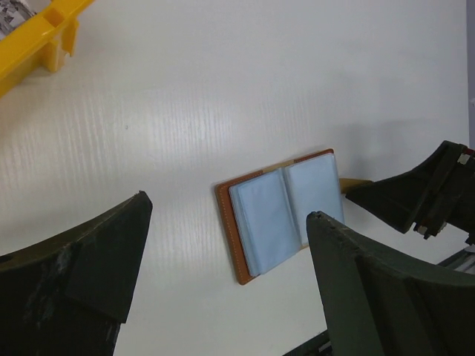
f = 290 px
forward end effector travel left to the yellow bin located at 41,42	5.6 centimeters
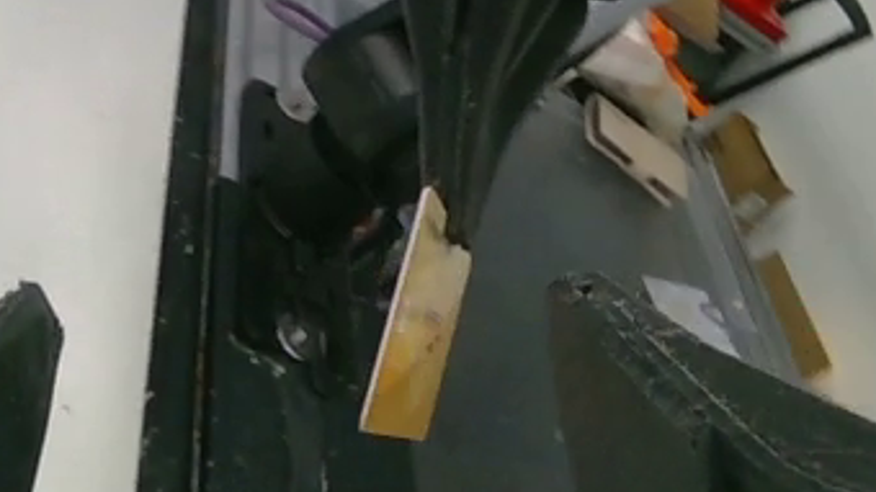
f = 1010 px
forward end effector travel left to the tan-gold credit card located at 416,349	3.9 centimeters
